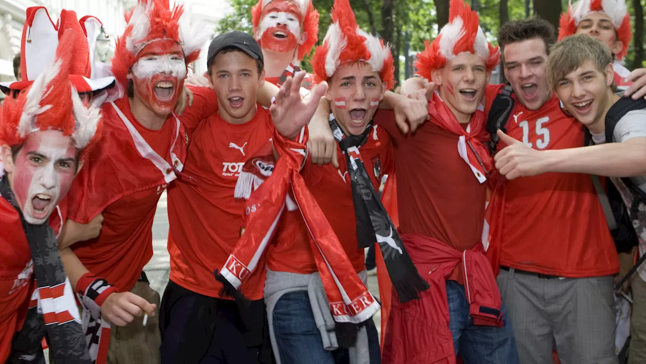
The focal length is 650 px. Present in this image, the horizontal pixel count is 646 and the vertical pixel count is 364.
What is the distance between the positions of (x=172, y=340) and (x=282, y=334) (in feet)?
2.35

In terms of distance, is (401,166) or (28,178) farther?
(401,166)

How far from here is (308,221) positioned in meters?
3.11

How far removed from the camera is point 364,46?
3488 millimetres

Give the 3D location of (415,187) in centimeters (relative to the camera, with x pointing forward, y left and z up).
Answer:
(369, -52, -3)

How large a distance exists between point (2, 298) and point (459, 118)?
2.49 meters

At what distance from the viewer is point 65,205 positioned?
306 cm

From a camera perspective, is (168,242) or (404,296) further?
(168,242)

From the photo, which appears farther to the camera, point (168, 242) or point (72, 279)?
point (168, 242)

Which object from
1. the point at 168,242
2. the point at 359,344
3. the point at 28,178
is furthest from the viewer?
the point at 168,242

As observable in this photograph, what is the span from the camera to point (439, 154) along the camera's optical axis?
3.63 meters

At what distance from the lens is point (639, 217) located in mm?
3486

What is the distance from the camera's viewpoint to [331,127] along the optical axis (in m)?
3.47

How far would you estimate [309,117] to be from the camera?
3.08 metres

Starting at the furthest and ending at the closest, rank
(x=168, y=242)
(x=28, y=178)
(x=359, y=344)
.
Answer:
1. (x=168, y=242)
2. (x=359, y=344)
3. (x=28, y=178)

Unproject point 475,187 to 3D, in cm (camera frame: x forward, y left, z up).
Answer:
(363, -84, -3)

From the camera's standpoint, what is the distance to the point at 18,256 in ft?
9.09

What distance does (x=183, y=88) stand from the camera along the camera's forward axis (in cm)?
369

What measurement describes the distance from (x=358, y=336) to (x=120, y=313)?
1136mm

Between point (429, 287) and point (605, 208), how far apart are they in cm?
109

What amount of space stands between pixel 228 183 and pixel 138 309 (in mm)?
880

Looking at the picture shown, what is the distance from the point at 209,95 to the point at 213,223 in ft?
2.42

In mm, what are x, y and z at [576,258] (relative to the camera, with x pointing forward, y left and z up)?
(3508, -1361, -408)
